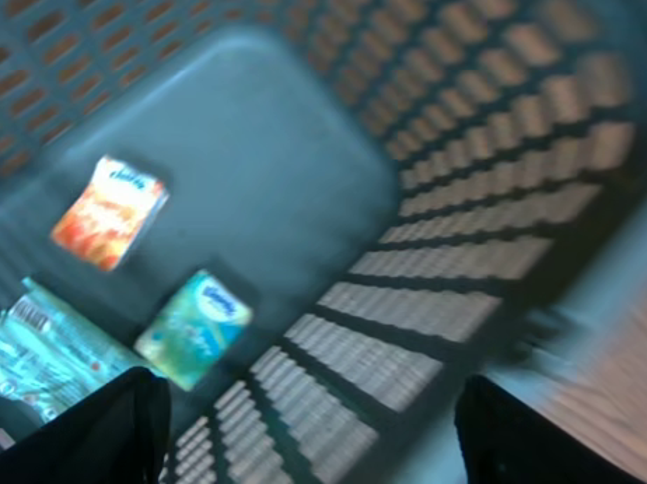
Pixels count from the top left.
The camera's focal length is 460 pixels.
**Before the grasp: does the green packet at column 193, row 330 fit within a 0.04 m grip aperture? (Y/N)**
N

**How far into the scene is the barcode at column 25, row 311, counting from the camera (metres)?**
0.325 m

